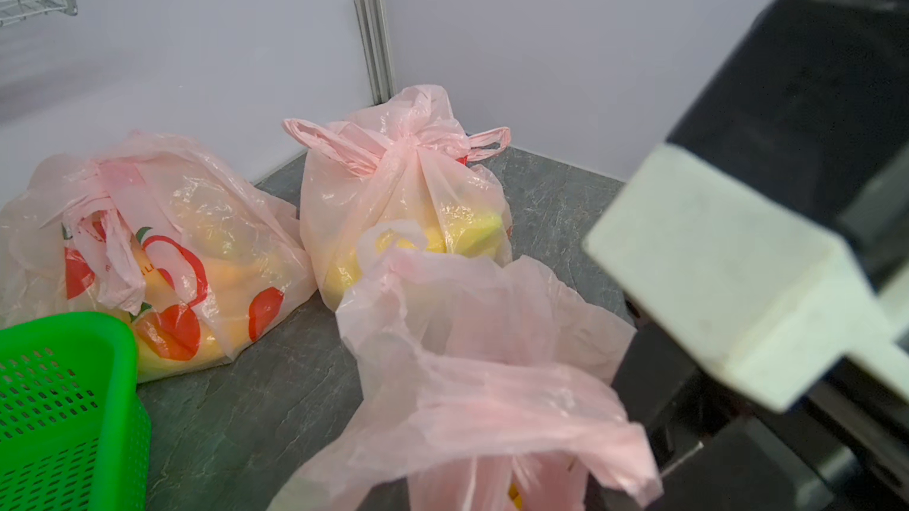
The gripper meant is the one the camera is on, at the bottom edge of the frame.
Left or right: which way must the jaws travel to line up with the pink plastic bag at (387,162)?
left

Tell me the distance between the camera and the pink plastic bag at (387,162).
around 37.0 centimetres

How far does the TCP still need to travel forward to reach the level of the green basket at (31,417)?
around 17.3 centimetres

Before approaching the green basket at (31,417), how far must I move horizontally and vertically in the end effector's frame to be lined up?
left: 37.0 centimetres, down: 16.0 centimetres

